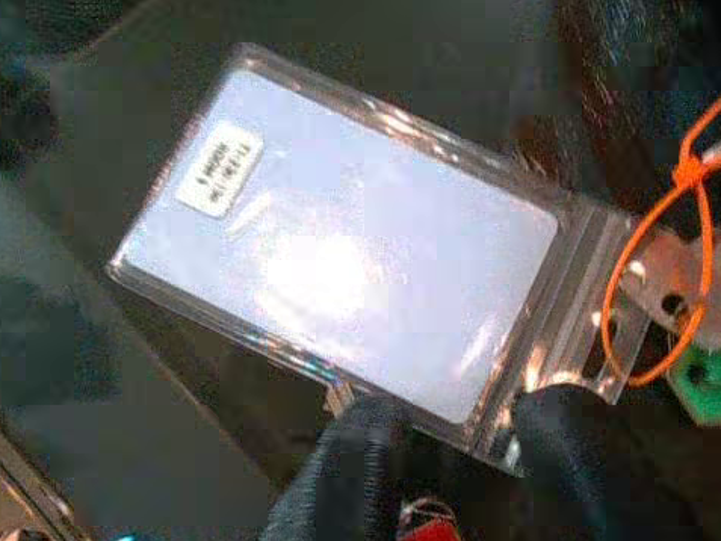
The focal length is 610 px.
How long is the white rectangular tag seen at <228, 153> please? (Unit: m) Roughly is fine. Answer: around 0.02 m
